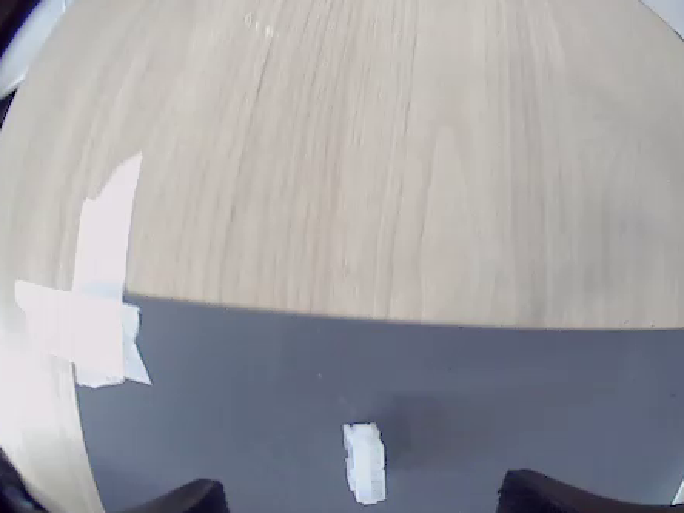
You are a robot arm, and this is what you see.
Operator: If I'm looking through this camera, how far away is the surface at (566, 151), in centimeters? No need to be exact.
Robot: It's 17cm away.
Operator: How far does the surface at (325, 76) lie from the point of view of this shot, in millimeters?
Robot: Close to 165mm.
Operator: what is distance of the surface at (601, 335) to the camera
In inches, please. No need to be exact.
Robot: 7in or so.
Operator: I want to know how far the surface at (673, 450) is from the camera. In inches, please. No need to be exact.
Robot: 7in or so.
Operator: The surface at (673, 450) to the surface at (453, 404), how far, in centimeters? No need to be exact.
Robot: About 20cm apart.
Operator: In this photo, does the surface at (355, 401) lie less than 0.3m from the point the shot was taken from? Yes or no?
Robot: Yes.
